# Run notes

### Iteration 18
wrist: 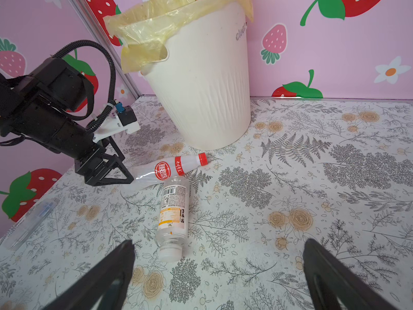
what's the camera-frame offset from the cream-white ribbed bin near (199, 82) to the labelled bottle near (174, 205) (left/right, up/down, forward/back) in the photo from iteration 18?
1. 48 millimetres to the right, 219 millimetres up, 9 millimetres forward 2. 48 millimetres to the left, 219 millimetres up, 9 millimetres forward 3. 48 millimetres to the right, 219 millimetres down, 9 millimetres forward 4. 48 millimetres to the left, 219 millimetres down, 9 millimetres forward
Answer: 4

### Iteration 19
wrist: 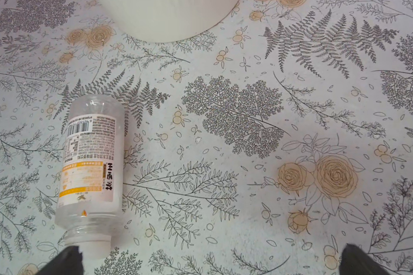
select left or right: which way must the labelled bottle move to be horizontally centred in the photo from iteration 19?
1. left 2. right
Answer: 2
